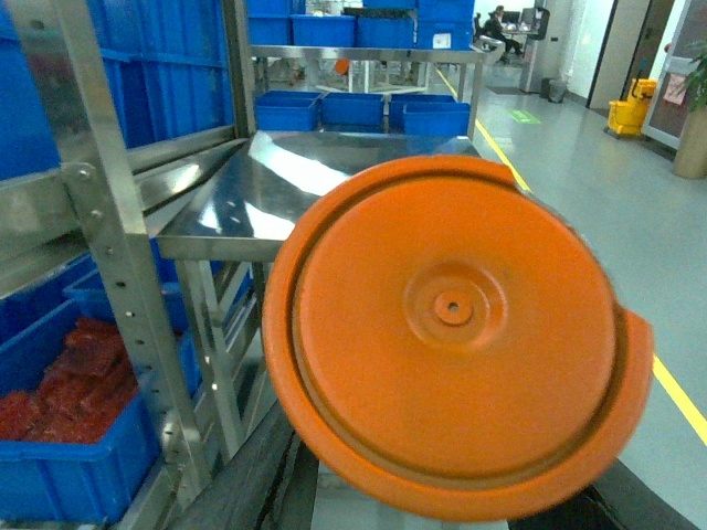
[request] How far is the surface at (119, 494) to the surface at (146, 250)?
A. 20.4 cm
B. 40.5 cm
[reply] B
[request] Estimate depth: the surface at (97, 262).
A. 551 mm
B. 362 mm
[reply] A
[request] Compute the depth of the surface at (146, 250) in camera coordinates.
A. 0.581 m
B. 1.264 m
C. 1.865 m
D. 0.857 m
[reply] A
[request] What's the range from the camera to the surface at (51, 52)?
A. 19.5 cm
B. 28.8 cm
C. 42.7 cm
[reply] C
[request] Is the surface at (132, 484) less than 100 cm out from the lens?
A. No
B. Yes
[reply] B
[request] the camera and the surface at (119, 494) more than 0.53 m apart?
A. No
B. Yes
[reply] B
